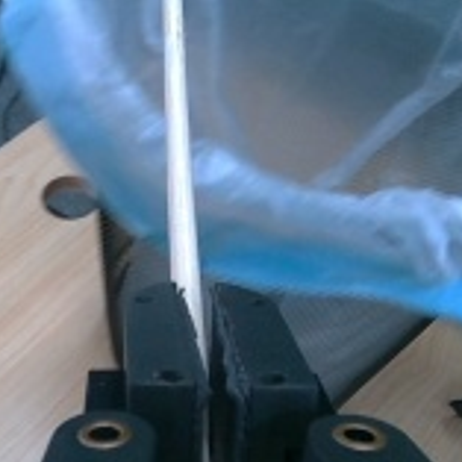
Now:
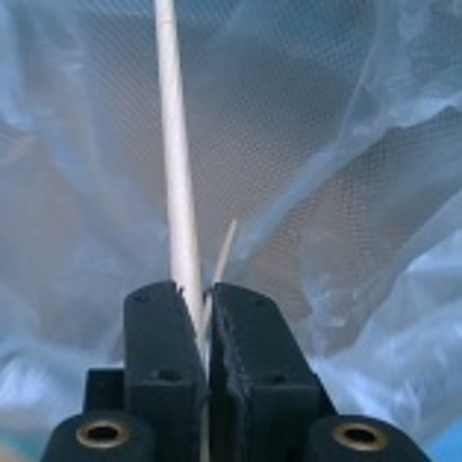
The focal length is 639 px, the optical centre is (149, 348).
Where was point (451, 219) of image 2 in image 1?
out of view
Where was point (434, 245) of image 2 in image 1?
out of view
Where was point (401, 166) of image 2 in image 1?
out of view
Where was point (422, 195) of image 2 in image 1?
out of view
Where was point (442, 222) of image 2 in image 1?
out of view
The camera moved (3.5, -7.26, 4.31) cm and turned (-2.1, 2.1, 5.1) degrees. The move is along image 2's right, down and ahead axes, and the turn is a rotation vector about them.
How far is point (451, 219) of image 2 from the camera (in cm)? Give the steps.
Match in image 1: out of view, so can't triangulate
Depth by eye ≈ 24.1 cm
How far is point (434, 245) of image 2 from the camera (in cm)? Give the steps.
Match in image 1: out of view, so can't triangulate
Depth by eye ≈ 24.4 cm
